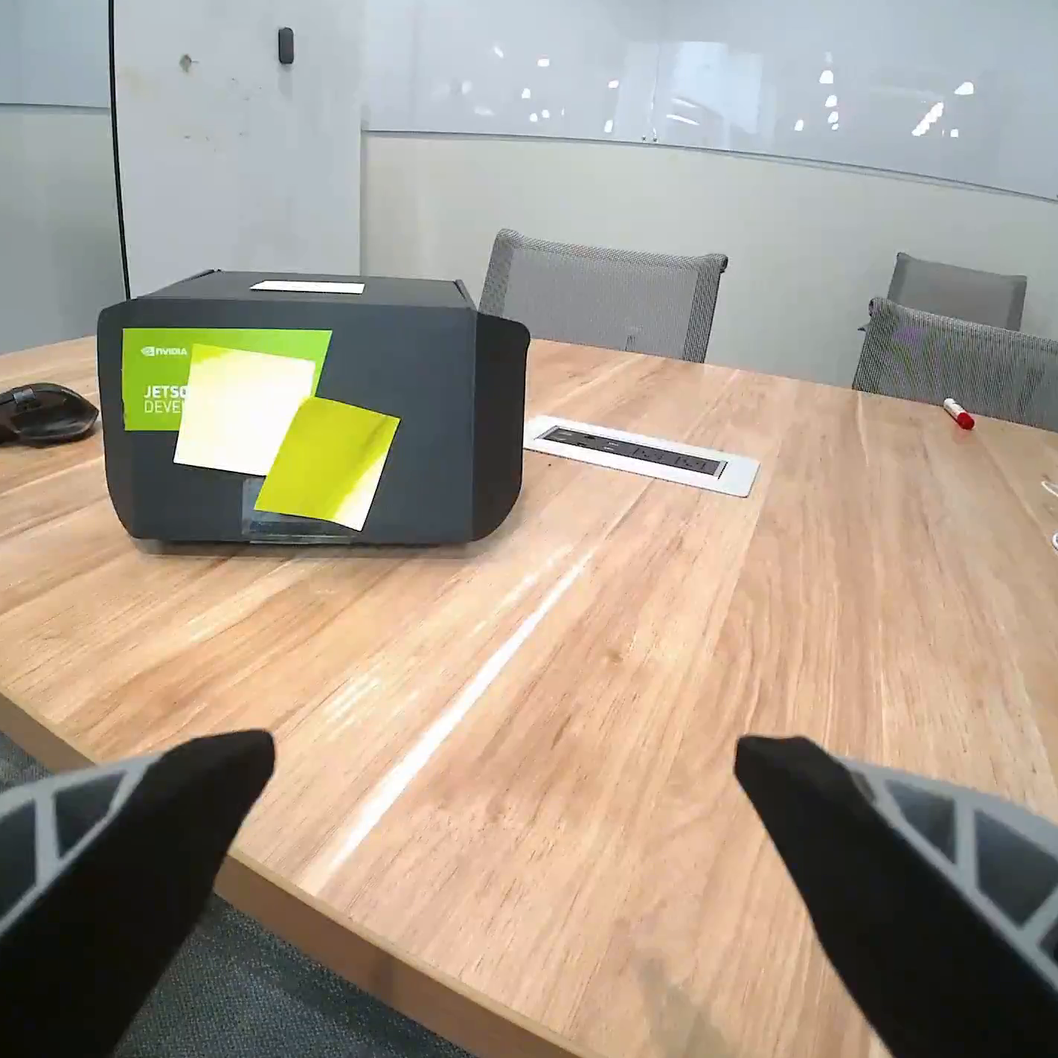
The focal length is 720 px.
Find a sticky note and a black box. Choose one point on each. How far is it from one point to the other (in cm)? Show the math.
Sticky note: at (336, 445), depth ≈ 45.3 cm
Black box: at (416, 358), depth ≈ 45.2 cm
Offset across the image ≈ 7.4 cm
Depth offset = 45.3 − 45.2 = 0.1 cm
Distance = √(offset across the image² + depth offset²) = √(7.4² + 0.1²) = 7.4 cm
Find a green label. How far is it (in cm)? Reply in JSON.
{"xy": [151, 353], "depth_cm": 43.6}
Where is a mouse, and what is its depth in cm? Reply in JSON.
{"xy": [25, 414], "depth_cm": 62.7}
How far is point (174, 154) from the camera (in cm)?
219.9
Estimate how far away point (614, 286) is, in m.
1.29
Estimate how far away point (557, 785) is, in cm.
30.8
